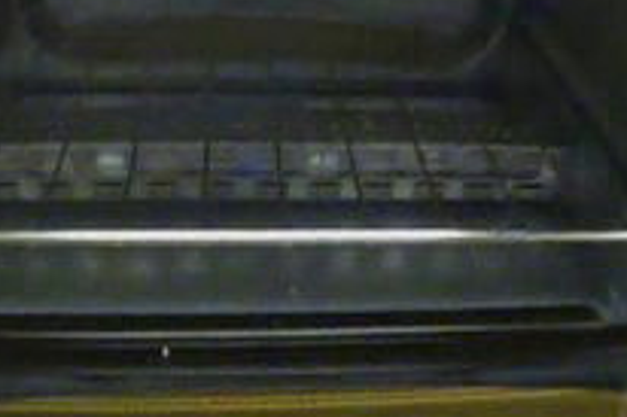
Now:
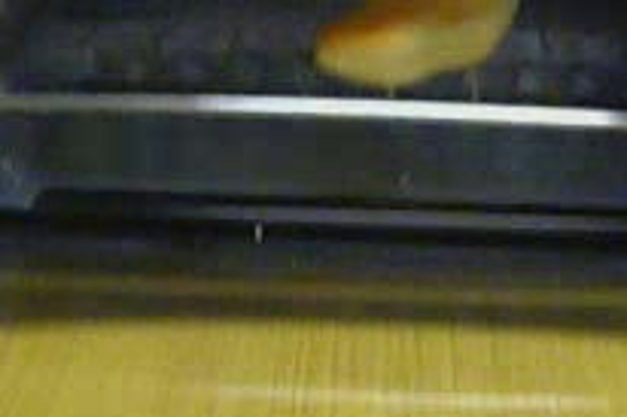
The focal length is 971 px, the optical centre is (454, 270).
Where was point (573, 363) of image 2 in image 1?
out of view
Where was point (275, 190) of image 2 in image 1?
[174, 310]
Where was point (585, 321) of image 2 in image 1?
[471, 416]
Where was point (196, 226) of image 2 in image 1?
[103, 348]
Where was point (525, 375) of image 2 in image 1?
out of view
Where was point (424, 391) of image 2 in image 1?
out of view
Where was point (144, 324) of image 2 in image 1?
out of view
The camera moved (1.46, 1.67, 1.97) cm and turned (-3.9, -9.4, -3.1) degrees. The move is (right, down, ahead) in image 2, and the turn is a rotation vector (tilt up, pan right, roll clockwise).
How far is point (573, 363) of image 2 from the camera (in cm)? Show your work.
Same point in image 1: out of view, so can't triangulate
Depth by eye ≈ 27.9 cm
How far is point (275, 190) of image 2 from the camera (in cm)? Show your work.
Same point in image 1: (174, 310)
Lens distortion: too large to triangulate
Depth by eye ≈ 27.8 cm
